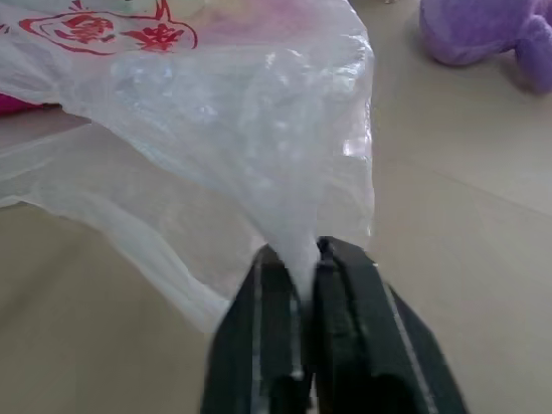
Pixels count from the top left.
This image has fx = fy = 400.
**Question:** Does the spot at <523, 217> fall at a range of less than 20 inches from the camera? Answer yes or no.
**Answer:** yes

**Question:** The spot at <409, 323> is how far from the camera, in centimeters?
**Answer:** about 6.3 centimeters

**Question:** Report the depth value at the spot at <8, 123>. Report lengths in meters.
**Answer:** about 0.174 meters

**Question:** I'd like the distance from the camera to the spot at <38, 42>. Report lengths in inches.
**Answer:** about 6.4 inches

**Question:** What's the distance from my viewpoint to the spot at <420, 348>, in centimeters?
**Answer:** about 6.1 centimeters

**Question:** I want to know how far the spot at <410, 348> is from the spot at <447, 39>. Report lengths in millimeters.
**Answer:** about 255 millimeters

